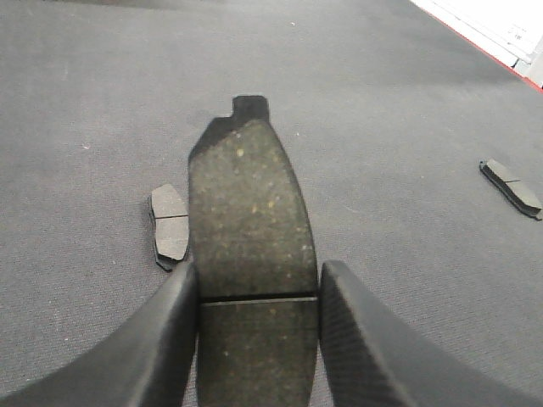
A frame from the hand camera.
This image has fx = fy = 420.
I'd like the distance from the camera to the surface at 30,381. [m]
0.292 m
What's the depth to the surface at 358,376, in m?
0.082 m
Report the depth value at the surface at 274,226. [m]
0.116 m
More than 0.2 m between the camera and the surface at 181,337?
no
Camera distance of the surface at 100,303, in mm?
355 mm
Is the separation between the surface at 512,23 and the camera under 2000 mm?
yes
